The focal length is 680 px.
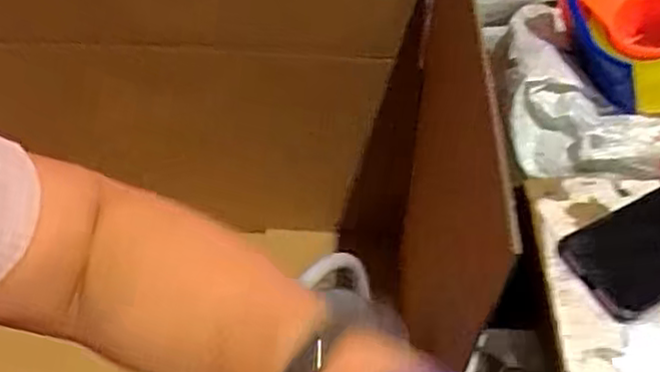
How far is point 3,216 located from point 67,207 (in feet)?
0.15

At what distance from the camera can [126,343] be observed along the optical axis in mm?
348

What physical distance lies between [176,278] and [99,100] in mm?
798

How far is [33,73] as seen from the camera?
1028mm

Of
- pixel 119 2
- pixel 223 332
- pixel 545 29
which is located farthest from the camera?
pixel 119 2

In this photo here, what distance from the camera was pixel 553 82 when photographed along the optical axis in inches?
24.68

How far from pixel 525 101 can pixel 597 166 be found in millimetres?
90

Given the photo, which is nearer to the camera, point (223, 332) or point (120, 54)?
point (223, 332)

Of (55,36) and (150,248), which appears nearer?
(150,248)

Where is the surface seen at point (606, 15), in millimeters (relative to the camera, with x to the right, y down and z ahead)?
(267, -164, 635)

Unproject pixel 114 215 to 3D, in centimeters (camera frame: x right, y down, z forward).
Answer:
(-10.6, 1.4, 34.9)

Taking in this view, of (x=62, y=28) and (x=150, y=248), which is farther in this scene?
(x=62, y=28)

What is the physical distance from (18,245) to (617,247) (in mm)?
456

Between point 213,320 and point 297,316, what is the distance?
0.04 meters

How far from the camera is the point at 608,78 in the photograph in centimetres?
61.8

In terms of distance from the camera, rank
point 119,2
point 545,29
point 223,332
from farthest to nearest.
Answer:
point 119,2 > point 545,29 > point 223,332

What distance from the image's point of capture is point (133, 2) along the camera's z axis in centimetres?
91.9

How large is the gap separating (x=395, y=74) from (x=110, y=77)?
442 millimetres

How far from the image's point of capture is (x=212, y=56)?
978 mm

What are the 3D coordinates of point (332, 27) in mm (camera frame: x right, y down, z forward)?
(6, -324, 1382)

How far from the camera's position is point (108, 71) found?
102.2cm

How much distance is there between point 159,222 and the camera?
0.34m

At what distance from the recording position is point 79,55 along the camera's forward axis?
3.300 feet
